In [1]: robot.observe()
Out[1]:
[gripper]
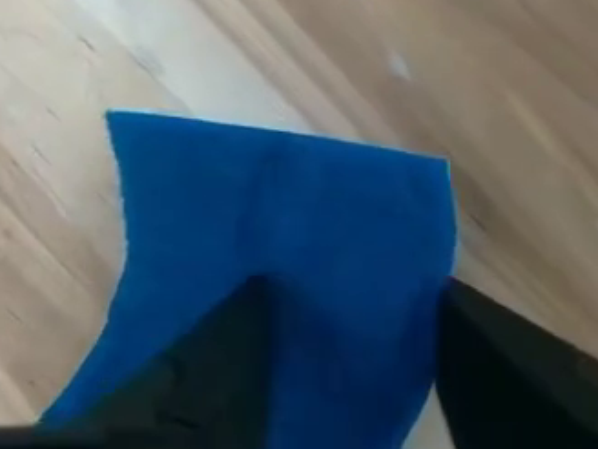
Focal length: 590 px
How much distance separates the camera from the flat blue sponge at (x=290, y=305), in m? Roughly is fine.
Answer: Its depth is about 0.10 m.
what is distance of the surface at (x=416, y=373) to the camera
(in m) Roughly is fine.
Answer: 0.10 m.
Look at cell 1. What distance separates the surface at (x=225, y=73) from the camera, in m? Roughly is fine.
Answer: It's roughly 0.11 m from the lens.
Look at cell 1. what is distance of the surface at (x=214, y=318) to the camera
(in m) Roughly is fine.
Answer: Approximately 0.09 m.
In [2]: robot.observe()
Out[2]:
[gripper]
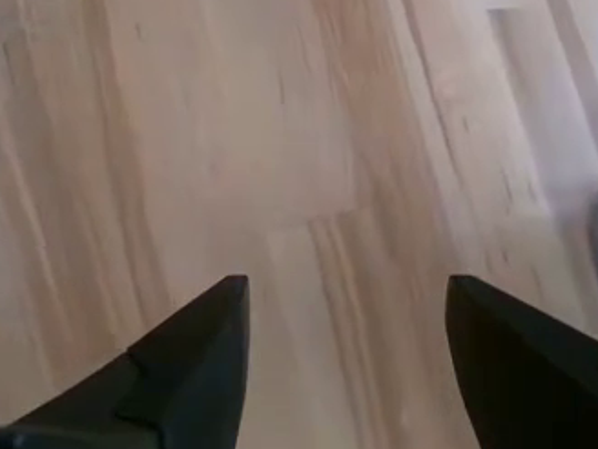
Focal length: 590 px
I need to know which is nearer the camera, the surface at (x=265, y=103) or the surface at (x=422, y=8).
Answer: The surface at (x=265, y=103) is nearer.
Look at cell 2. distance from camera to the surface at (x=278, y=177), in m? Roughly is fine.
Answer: Its depth is about 0.20 m.
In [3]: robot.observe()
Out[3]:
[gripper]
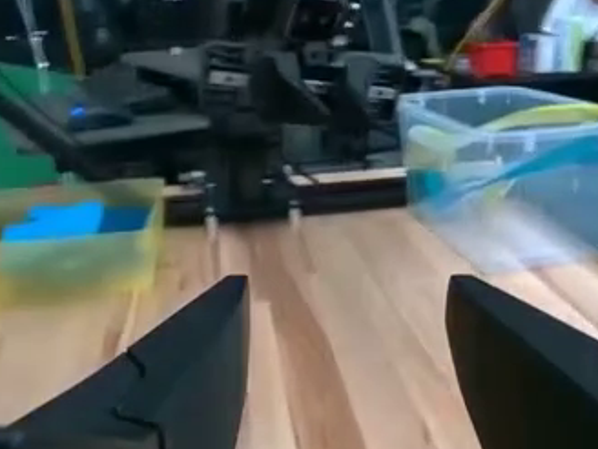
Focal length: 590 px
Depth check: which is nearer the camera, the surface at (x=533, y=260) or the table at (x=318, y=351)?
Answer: The table at (x=318, y=351) is closer.
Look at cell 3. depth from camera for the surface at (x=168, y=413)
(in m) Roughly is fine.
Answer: The depth is 0.06 m.
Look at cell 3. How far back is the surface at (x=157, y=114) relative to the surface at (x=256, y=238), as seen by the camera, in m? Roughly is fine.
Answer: About 0.47 m.
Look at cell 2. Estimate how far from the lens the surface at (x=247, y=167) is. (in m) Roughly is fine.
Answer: Roughly 0.19 m from the viewpoint.
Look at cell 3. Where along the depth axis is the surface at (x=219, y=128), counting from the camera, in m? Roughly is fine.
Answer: About 0.72 m from the camera.
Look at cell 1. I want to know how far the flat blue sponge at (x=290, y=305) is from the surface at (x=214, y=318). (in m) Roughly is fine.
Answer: Somewhere around 0.02 m.
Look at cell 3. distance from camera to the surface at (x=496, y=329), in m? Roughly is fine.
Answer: 0.08 m.
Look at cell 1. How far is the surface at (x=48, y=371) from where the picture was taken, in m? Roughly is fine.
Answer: Somewhere near 0.12 m.
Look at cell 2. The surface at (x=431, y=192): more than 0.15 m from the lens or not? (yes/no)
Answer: Yes
